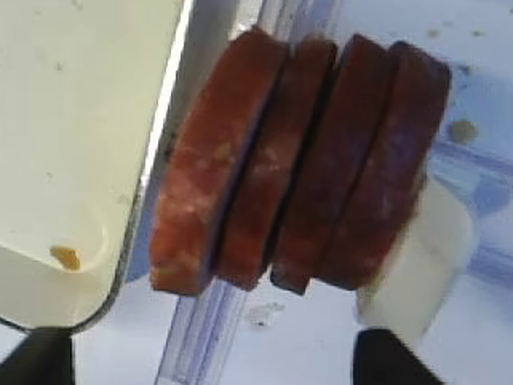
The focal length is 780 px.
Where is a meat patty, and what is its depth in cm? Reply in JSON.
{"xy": [219, 127], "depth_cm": 15.6}
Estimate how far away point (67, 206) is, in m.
0.25
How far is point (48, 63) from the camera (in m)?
0.24
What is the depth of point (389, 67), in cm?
17.2
